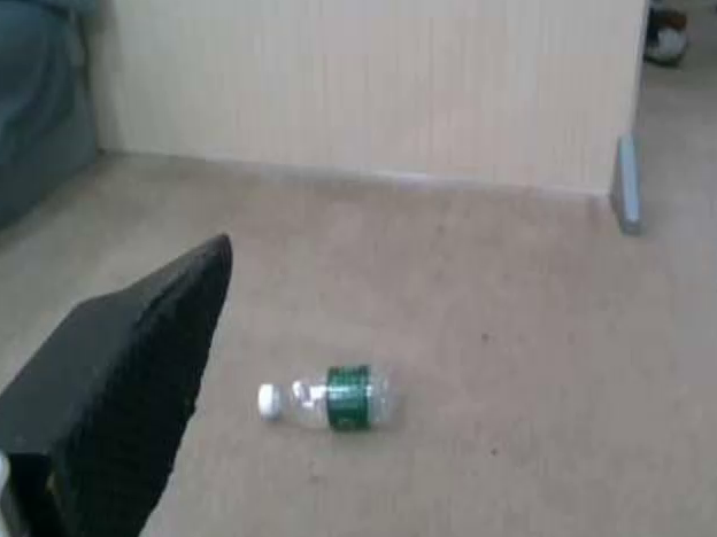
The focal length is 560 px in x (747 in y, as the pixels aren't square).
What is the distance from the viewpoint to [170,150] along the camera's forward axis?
4.799ft

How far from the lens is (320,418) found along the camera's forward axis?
76.9 centimetres

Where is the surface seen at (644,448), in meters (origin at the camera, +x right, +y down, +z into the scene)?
(0.370, 0.177, 0.693)

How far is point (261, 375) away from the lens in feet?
2.78

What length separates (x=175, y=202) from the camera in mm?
1272

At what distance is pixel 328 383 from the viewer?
758 mm

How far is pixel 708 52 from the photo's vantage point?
211.5cm

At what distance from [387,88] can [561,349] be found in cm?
61.2

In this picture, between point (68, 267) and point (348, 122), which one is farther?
point (348, 122)

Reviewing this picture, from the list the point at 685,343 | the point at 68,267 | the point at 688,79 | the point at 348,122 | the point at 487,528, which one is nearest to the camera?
the point at 487,528

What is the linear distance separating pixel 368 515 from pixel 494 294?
41.8 cm

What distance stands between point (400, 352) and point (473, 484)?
0.736 ft

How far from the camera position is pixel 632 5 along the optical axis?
40.39 inches

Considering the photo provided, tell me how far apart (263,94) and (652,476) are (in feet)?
3.33

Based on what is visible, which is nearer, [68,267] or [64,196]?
[68,267]

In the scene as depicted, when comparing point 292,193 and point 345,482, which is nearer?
point 345,482

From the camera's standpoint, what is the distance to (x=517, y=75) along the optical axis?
1.14 meters

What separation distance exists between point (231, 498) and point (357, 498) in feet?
0.49

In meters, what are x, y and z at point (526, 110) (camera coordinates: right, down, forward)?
(0.362, -0.256, 1.171)

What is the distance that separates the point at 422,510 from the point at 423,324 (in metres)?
0.29

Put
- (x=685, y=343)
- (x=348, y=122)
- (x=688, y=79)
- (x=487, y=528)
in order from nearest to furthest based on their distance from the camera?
(x=487, y=528), (x=685, y=343), (x=348, y=122), (x=688, y=79)

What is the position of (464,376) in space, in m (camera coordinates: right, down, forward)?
(0.155, 0.120, 0.813)

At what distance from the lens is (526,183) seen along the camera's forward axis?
1.24 meters
